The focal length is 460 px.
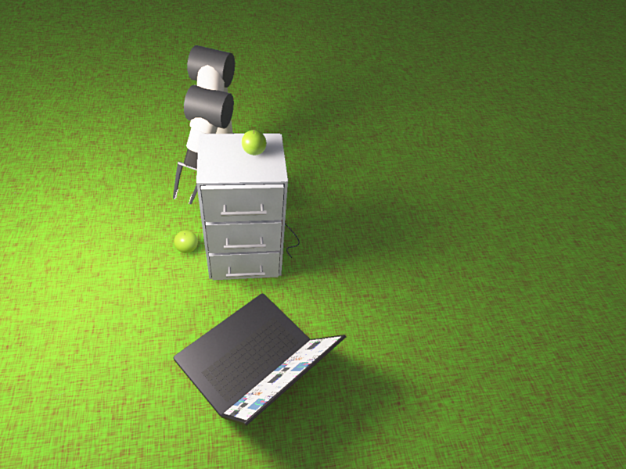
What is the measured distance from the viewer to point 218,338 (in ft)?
4.415

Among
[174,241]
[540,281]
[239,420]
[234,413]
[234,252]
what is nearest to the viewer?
[239,420]

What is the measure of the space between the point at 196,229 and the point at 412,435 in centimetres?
95.0

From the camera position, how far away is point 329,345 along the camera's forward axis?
1194 mm

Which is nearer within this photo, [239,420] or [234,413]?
[239,420]

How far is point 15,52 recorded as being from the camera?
2.227 m

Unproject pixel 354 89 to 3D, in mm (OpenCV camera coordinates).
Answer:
(203, -717, 2293)

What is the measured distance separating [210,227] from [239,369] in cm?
40.4

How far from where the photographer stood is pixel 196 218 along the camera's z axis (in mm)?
1651

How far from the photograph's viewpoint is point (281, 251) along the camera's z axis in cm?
142.7

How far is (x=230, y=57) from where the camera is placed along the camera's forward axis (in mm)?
1425

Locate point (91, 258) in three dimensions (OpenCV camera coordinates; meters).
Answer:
(-0.716, 0.077, 1.499)

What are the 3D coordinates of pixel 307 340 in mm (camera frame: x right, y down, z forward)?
(-17, 312, 1367)

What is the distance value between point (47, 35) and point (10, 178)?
107.1 centimetres

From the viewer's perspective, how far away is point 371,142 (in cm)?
202.9

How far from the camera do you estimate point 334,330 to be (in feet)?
4.630

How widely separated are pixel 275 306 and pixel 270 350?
0.150 metres

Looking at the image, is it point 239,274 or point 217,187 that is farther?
point 239,274

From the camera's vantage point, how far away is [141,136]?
191.4cm

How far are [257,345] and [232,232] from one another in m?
0.335

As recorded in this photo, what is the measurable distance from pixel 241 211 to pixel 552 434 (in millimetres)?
1042

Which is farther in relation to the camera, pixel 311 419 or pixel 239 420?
pixel 311 419

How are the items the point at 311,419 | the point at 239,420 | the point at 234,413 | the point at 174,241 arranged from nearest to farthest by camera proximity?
the point at 239,420 < the point at 234,413 < the point at 311,419 < the point at 174,241
